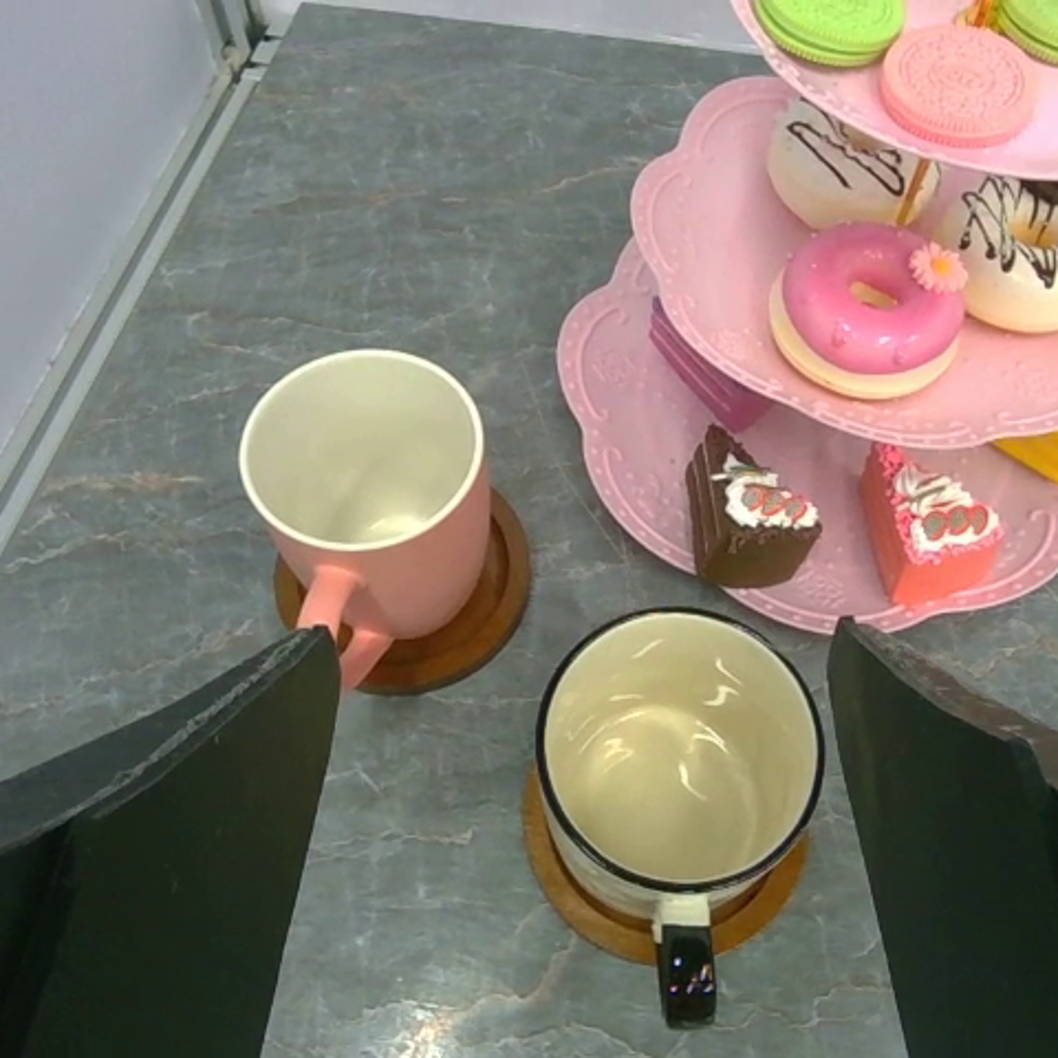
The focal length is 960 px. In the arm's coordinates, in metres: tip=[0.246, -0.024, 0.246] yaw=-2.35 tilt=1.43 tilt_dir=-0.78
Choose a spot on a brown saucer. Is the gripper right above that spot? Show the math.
Brown saucer: pixel (616, 931)
Where the gripper would land: (573, 871)
Error right in the image ≈ 0.016 m
Error up in the image ≈ -0.006 m
Image right, in the arm's axes = (cos(yaw), sin(yaw)) = (cos(-2.35), sin(-2.35)) = (-0.703, -0.711)
Image up, in the arm's axes = (-sin(yaw), cos(yaw)) = (0.711, -0.703)
Move = error right * image right + error up * image up = 0.016 * (-0.703, -0.711) + (-0.006) * (0.711, -0.703) = (-0.016, -0.007) m
Target = tip + move = (0.246, -0.024) + (-0.016, -0.007) = (0.230, -0.031) m
Length of the move = sqrt((-0.016)^2 + (-0.007)^2) = 0.017 m
Lined up (within 0.02 m)? 0.017 < 0.02, so yes
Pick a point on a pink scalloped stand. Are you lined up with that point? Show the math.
Pink scalloped stand: pixel (640, 417)
Where the gripper would land: (573, 871)
Error right in the image ≈ 0.032 m
Error up in the image ≈ 0.225 m
Image right, in the arm's axes = (cos(yaw), sin(yaw)) = (cos(-2.35), sin(-2.35)) = (-0.703, -0.711)
Image up, in the arm's axes = (-sin(yaw), cos(yaw)) = (0.711, -0.703)
Move = error right * image right + error up * image up = 0.032 * (-0.703, -0.711) + 0.225 * (0.711, -0.703) = (0.137, -0.181) m
Target = tip + move = (0.246, -0.024) + (0.137, -0.181) = (0.383, -0.205) m
Length of the move = sqrt(0.137^2 + (-0.181)^2) = 0.227 m
Lined up (within 0.02 m)? 0.227 >= 0.02, so no
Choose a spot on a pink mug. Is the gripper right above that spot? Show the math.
Pink mug: pixel (362, 435)
Where the gripper would land: (573, 871)
Error right in the image ≈ -0.083 m
Error up in the image ≈ 0.164 m
Image right, in the arm's axes = (cos(yaw), sin(yaw)) = (cos(-2.35), sin(-2.35)) = (-0.703, -0.711)
Image up, in the arm's axes = (-sin(yaw), cos(yaw)) = (0.711, -0.703)
Move = error right * image right + error up * image up = -0.083 * (-0.703, -0.711) + 0.164 * (0.711, -0.703) = (0.175, -0.056) m
Target = tip + move = (0.246, -0.024) + (0.175, -0.056) = (0.421, -0.080) m
Length of the move = sqrt(0.175^2 + (-0.056)^2) = 0.184 m
Lined up (within 0.02 m)? 0.184 >= 0.02, so no
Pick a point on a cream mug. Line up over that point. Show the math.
Cream mug: pixel (679, 743)
Where the gripper would land: (573, 871)
Error right in the image ≈ 0.042 m
Error up in the image ≈ 0.063 m
Image right, in the arm's axes = (cos(yaw), sin(yaw)) = (cos(-2.35), sin(-2.35)) = (-0.703, -0.711)
Image up, in the arm's axes = (-sin(yaw), cos(yaw)) = (0.711, -0.703)
Move = error right * image right + error up * image up = 0.042 * (-0.703, -0.711) + 0.063 * (0.711, -0.703) = (0.015, -0.074) m
Target = tip + move = (0.246, -0.024) + (0.015, -0.074) = (0.261, -0.098) m
Length of the move = sqrt(0.015^2 + (-0.074)^2) = 0.076 m
Lined up already (within 0.02 m)? 0.076 >= 0.02, so no
